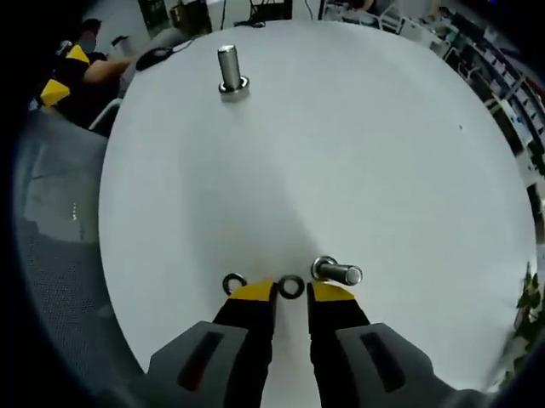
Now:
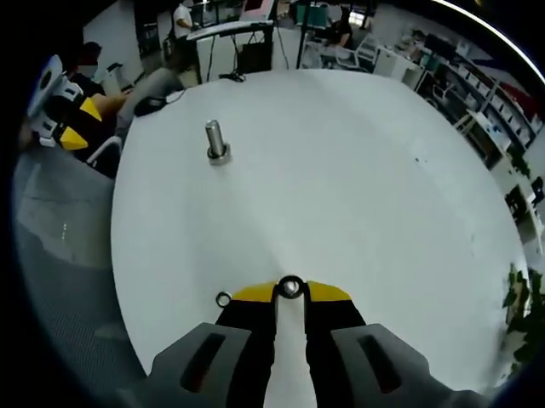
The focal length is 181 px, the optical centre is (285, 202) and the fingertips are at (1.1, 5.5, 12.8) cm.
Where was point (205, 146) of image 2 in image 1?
[217, 83]
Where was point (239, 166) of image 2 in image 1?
[258, 103]
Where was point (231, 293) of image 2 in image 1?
[242, 275]
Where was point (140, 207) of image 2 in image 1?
[134, 162]
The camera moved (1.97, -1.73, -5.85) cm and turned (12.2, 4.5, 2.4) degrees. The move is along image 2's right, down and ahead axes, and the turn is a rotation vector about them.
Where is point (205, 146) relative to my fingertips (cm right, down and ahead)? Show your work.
Same point in image 1: (217, 83)
Lens distortion: too large to triangulate
Depth ≈ 27.1 cm
Right of the camera ≈ -13.3 cm
Down from the camera ≈ -9.4 cm
Offset = (right, down, depth) - fingertips = (-13.3, -9.4, 27.1) - (1.1, 5.5, 12.8) = (-14.4, -14.9, 14.3) cm
Between the fingers? no
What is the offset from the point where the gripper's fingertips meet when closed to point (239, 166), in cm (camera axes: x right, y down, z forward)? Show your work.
Same point in image 1: (258, 103)
Lens distortion: too large to triangulate
Depth ≈ 25.3 cm
Right of the camera ≈ -6.6 cm
Down from the camera ≈ -5.3 cm
Offset = (right, down, depth) - fingertips = (-6.6, -5.3, 25.3) - (1.1, 5.5, 12.8) = (-7.7, -10.8, 12.5) cm
Between the fingers? no
